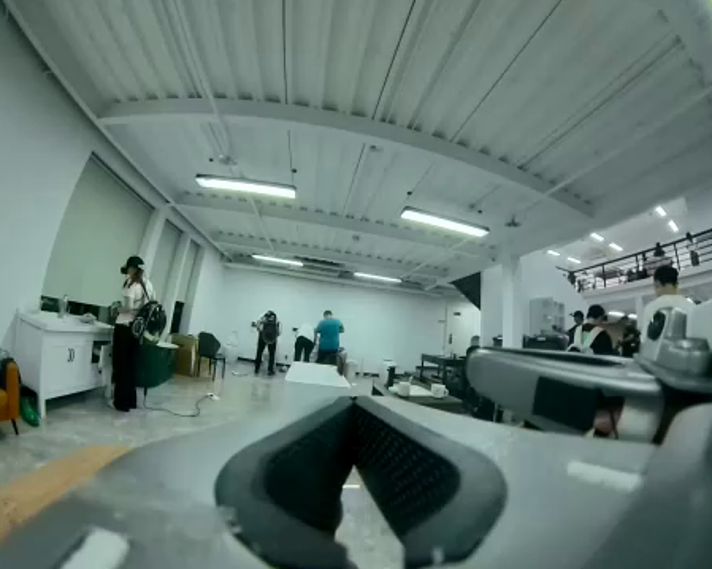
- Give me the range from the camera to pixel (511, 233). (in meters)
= 3.009
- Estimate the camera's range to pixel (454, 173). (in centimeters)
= 211.9
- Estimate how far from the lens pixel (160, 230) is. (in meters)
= 2.959
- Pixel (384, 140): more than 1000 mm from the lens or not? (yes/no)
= Yes.
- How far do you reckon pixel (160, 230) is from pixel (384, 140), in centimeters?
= 346.7
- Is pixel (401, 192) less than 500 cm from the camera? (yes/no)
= Yes.
